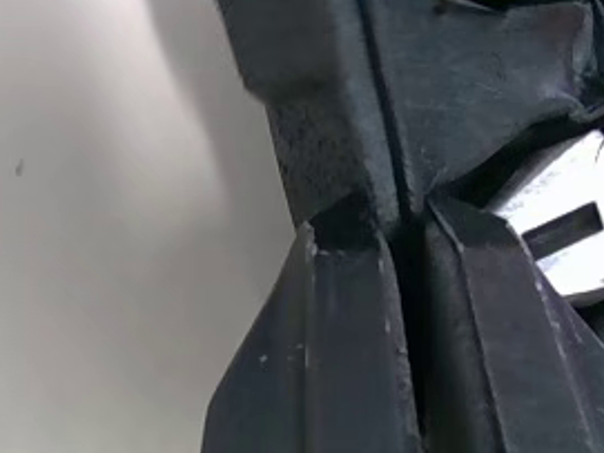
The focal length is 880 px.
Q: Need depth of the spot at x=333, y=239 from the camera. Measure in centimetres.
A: 8.4
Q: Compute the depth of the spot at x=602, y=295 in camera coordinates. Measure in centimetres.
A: 12.2
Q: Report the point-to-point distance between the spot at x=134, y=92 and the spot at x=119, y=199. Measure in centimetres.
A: 1.7
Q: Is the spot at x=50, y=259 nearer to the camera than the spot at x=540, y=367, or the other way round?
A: spot at x=540, y=367
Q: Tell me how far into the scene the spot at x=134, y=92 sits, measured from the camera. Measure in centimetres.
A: 12.7
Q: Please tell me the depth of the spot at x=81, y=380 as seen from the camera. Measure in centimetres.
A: 11.2
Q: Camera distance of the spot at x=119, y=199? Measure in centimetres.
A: 12.1
